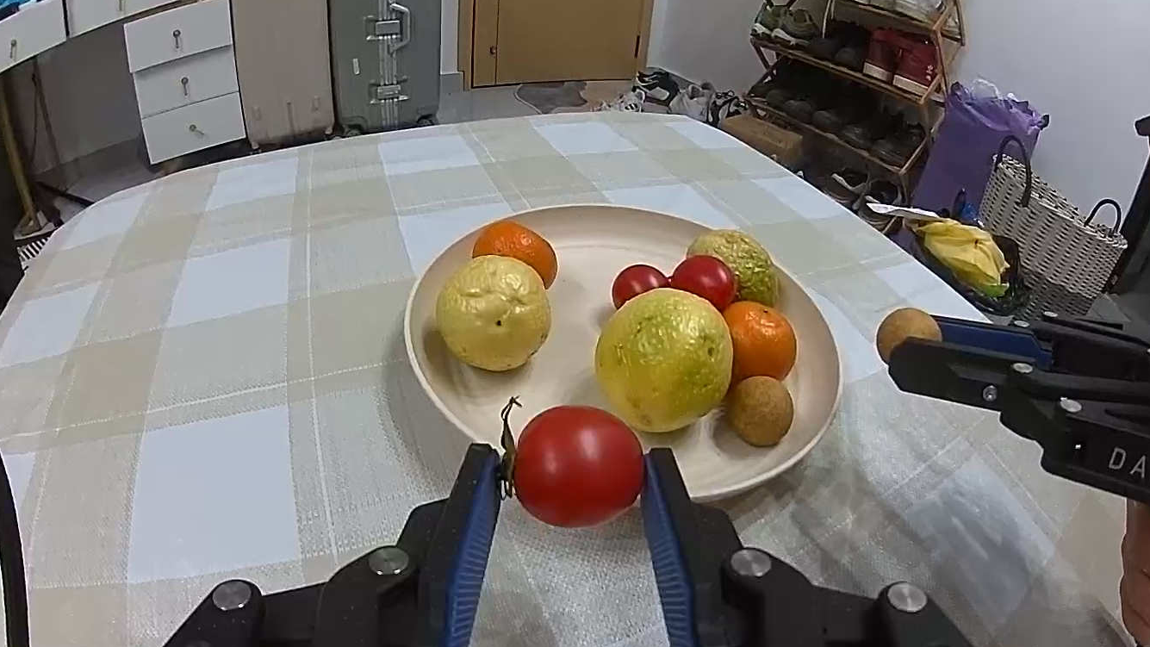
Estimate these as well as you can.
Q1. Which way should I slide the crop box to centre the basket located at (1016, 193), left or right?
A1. Right

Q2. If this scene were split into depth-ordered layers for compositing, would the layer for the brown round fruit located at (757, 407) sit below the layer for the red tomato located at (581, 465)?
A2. Yes

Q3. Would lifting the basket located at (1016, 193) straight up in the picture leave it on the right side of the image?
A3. Yes

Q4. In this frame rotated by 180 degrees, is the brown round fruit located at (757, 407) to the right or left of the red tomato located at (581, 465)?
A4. Left

